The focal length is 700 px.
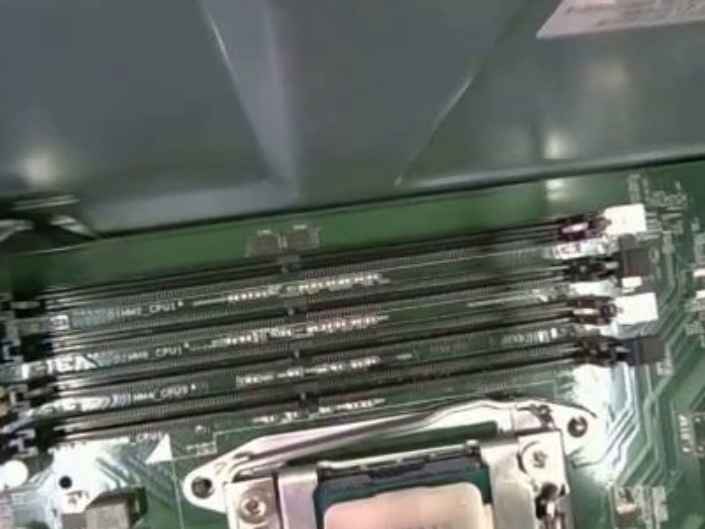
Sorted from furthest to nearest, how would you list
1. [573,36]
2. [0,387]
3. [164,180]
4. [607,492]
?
[607,492] > [0,387] > [164,180] > [573,36]

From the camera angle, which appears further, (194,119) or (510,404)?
(510,404)

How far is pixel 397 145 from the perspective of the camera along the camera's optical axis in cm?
12.0

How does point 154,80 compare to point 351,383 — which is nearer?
point 154,80

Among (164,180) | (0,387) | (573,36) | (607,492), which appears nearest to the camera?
(573,36)

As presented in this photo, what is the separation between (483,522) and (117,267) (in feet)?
0.35

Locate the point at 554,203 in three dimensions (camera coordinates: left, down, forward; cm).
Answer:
(-5.0, -1.5, 17.4)

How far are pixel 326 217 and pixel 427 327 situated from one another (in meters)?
0.04

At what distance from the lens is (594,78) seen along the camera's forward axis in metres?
0.09

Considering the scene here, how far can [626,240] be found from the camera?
0.526 ft

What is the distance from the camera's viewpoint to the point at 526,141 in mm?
132

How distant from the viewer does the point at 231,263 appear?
170mm

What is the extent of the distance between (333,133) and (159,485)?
10.5 centimetres

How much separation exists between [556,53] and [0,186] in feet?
0.30

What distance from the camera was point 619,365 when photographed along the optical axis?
17.4 centimetres

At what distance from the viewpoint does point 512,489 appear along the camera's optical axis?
165mm

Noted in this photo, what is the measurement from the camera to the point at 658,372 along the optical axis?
0.18 meters

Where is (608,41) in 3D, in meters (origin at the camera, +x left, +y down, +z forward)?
(-0.028, -0.024, 0.077)

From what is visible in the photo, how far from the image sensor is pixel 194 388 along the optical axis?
168 millimetres

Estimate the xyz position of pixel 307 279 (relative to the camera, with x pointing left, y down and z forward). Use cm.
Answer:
(1.1, 0.4, 17.0)

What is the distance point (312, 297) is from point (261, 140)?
0.07 metres

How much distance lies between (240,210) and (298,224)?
0.01 metres

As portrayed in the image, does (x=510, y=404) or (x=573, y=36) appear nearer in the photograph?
(x=573, y=36)
